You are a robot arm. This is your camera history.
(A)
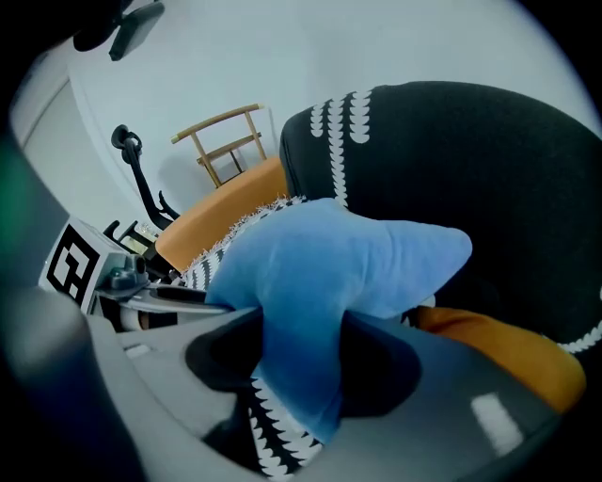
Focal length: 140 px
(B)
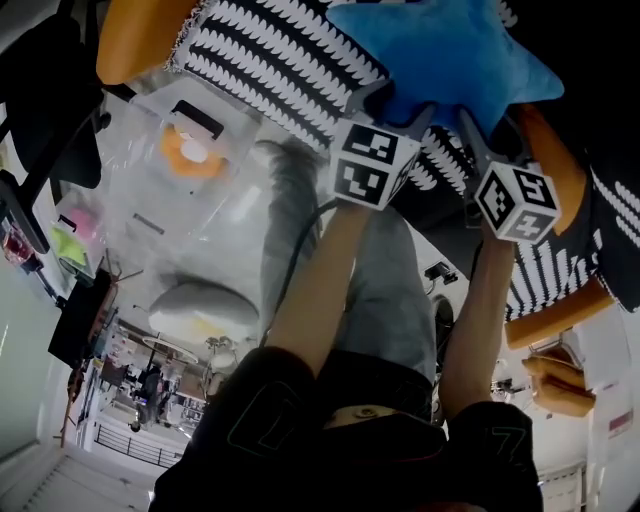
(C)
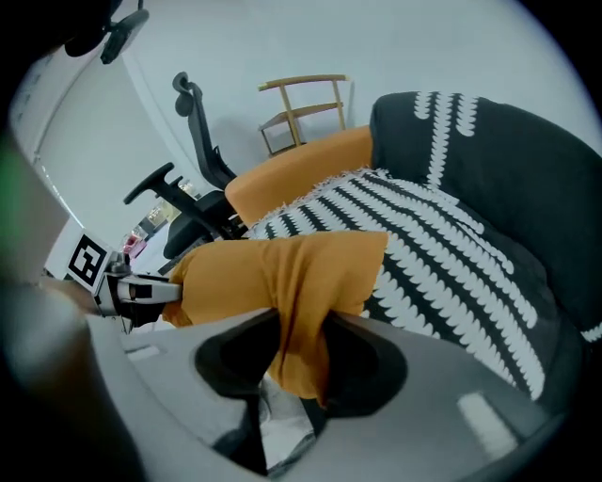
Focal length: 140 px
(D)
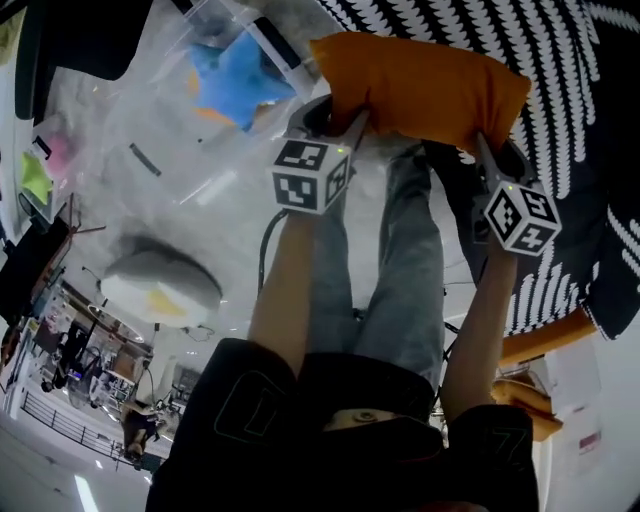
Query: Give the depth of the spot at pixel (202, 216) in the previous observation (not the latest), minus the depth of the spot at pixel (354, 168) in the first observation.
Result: 259 mm
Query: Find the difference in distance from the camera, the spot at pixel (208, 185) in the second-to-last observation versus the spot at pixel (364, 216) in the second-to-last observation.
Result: 674 mm
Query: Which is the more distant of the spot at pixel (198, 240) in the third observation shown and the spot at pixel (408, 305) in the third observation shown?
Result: the spot at pixel (198, 240) in the third observation shown
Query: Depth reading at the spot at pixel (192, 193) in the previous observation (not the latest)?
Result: 991 mm
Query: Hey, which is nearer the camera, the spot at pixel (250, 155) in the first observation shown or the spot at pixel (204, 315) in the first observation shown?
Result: the spot at pixel (204, 315) in the first observation shown
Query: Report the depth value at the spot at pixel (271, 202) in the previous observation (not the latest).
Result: 444 mm
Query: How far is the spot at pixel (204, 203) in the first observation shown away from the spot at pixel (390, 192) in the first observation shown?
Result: 529 mm
